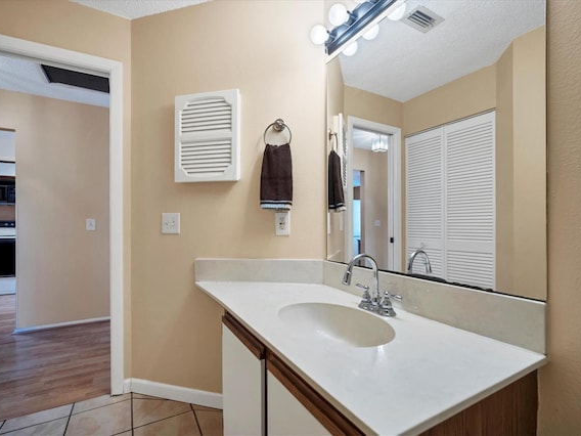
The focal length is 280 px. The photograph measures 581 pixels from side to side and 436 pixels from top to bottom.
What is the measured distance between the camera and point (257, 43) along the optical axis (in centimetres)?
159

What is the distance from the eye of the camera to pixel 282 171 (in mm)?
1449

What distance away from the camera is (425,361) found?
67 centimetres

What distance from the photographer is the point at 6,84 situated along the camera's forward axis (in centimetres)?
266

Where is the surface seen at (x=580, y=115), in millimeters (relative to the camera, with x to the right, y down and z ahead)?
(698, -247, 657)

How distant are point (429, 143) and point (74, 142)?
3.42 m

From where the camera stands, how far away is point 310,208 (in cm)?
154

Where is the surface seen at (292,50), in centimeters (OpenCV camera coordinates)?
(1, -92, 154)

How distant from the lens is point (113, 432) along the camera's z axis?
1.47m

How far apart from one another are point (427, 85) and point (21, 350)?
3489mm

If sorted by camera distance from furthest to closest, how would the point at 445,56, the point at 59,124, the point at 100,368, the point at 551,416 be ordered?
the point at 59,124 > the point at 100,368 > the point at 445,56 > the point at 551,416

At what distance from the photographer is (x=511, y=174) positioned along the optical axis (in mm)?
796

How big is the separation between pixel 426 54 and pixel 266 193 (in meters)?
0.91

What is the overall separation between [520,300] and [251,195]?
124 centimetres

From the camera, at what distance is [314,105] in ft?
5.00

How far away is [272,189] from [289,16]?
3.15 ft

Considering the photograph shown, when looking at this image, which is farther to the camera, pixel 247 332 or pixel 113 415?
pixel 113 415

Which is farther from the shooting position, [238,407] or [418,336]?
[238,407]

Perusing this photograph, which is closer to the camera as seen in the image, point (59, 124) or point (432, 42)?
point (432, 42)

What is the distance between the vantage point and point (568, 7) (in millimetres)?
683

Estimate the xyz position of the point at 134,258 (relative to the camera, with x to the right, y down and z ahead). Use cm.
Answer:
(-97, 25, 177)

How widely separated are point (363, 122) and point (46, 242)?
3.27 m

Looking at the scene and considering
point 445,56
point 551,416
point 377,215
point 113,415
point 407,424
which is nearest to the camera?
point 407,424
